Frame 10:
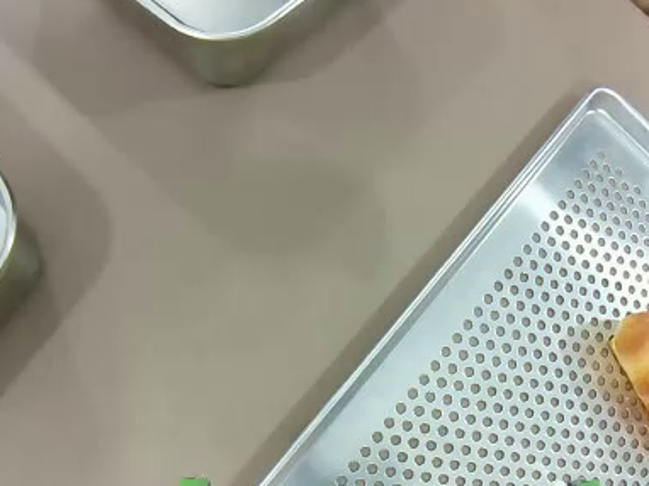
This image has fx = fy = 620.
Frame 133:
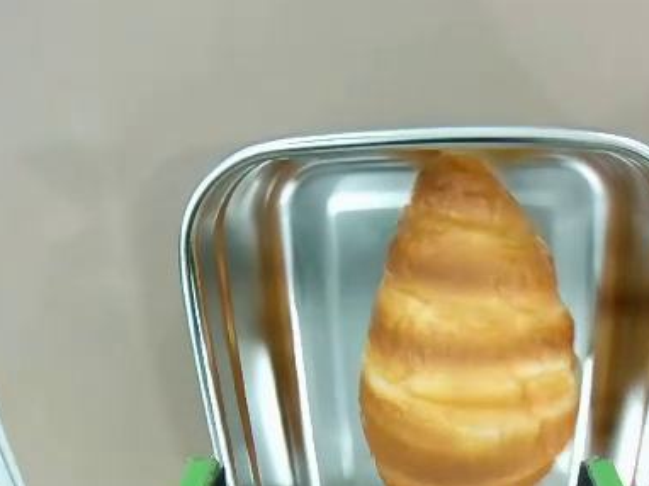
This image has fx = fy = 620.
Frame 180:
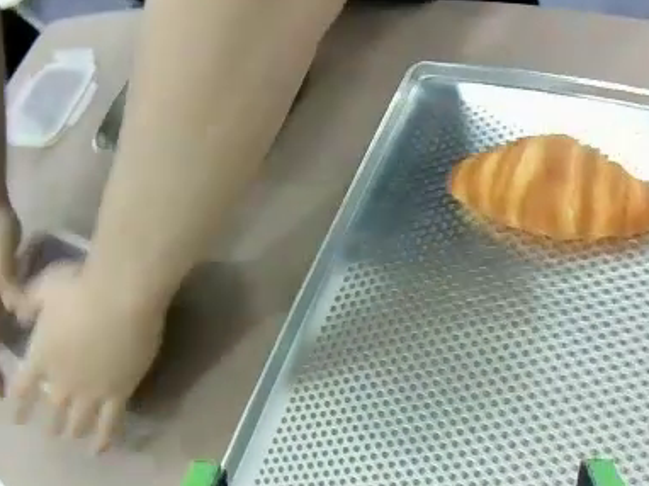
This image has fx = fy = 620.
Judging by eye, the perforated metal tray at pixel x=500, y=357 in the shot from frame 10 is 0.268 m from the camera.
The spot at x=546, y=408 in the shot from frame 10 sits 0.264 m from the camera.
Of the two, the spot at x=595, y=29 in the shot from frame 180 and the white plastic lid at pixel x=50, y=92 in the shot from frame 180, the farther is the white plastic lid at pixel x=50, y=92 in the shot from frame 180.
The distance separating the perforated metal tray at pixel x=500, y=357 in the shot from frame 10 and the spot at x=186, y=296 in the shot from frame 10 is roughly 0.143 m.
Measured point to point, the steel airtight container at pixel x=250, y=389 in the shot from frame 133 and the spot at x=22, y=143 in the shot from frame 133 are 0.130 m apart.
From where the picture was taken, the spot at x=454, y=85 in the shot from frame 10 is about 0.300 m away.
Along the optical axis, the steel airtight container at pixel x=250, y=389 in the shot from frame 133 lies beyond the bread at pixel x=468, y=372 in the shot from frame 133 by 0.027 m.
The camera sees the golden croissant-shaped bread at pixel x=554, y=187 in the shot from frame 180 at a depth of 0.353 m.
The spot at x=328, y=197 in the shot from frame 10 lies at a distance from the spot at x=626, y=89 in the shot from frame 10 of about 0.182 m.
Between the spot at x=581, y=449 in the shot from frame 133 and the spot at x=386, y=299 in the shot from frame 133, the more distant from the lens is the spot at x=581, y=449 in the shot from frame 133.
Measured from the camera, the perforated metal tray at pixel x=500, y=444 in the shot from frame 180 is 0.348 m away.
